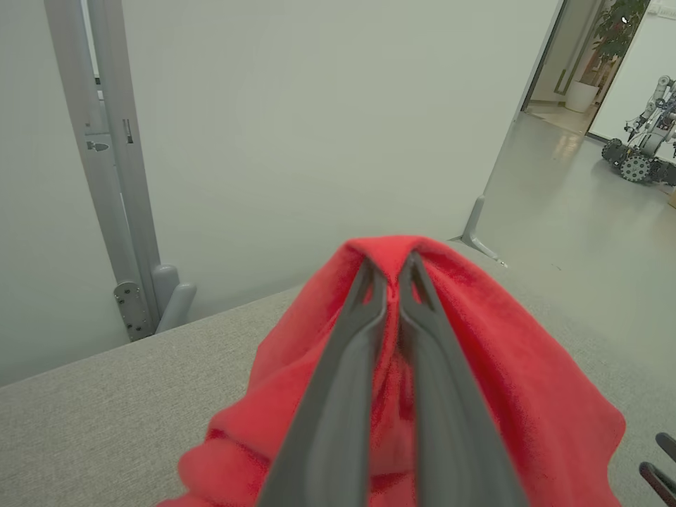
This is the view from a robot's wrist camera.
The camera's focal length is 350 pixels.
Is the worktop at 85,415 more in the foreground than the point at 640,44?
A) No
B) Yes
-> B)
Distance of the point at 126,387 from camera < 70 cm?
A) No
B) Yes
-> B)
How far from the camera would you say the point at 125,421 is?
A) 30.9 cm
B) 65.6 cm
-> A)
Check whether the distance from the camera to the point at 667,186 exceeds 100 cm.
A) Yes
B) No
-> A)
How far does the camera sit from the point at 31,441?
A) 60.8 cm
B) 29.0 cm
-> B)
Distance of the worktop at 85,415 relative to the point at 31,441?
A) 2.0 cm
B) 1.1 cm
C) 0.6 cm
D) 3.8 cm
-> D)
